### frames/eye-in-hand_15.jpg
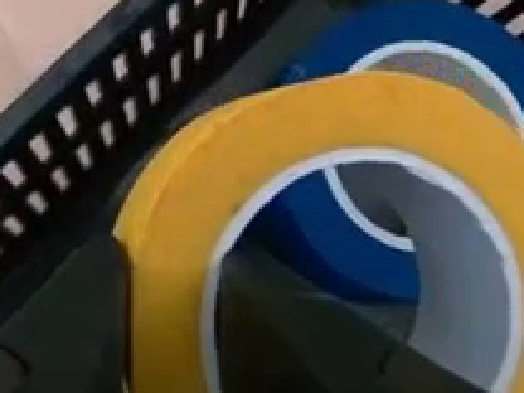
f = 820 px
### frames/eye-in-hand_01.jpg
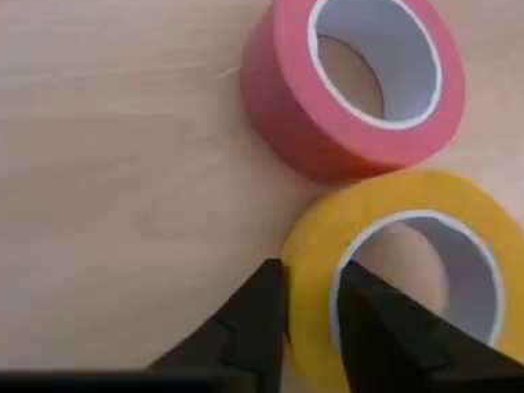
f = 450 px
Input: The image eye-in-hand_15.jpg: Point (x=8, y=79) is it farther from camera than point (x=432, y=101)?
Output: yes
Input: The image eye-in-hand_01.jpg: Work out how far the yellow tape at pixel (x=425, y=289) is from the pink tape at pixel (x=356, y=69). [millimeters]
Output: 71 mm
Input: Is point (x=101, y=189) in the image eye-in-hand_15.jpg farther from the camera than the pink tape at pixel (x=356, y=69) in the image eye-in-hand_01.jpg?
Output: yes
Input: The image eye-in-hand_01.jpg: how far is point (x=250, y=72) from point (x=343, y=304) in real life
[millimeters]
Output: 63 mm
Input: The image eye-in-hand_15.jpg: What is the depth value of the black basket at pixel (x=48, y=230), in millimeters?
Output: 174 mm
